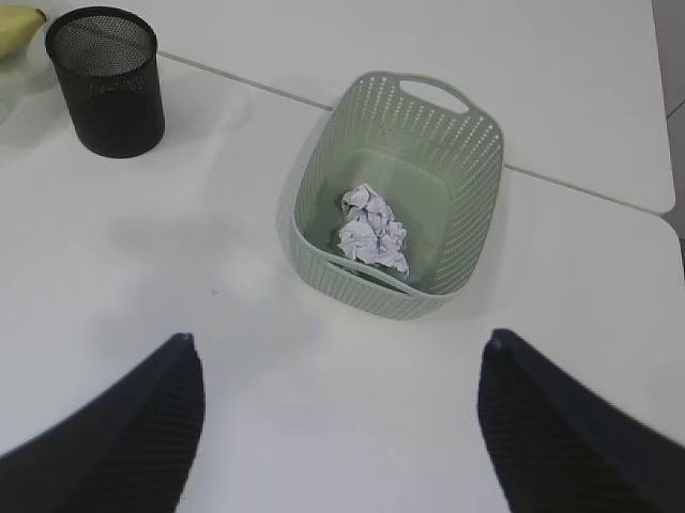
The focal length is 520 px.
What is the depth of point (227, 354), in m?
0.423
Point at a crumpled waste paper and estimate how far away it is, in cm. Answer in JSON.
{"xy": [374, 227], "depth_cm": 45.7}
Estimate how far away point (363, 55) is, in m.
0.623
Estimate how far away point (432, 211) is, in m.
0.528
